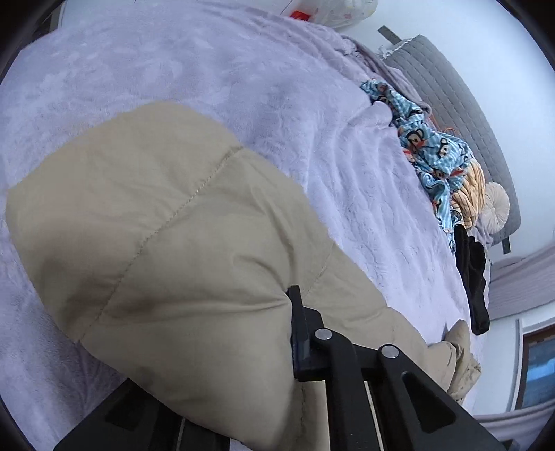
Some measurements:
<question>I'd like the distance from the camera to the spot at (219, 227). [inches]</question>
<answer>3.9 inches</answer>
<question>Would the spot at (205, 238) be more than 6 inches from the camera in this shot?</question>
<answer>no</answer>
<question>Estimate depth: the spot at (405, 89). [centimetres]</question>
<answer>67.7 centimetres</answer>
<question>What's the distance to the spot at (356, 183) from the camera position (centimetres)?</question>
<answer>22.2 centimetres</answer>
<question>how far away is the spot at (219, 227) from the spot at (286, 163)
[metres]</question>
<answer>0.081 metres</answer>
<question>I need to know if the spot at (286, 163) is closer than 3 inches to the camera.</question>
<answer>no</answer>
